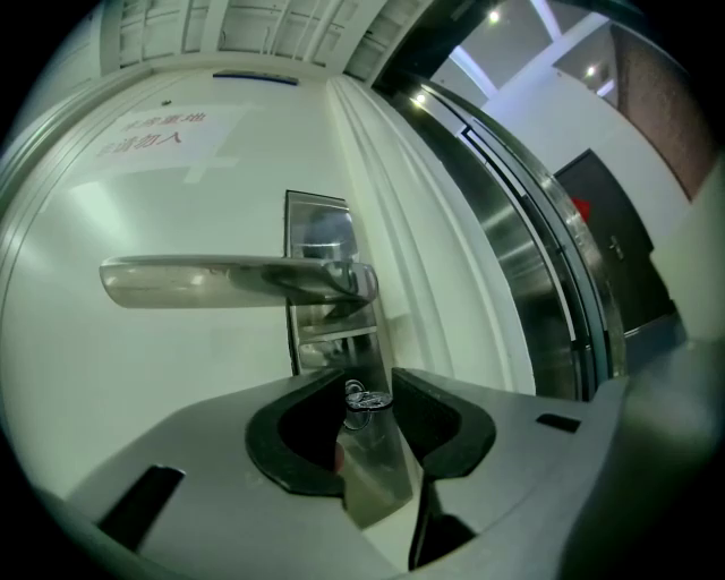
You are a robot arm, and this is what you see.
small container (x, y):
No small container in view
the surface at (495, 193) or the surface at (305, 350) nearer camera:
The surface at (305, 350)
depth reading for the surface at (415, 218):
16.9 cm
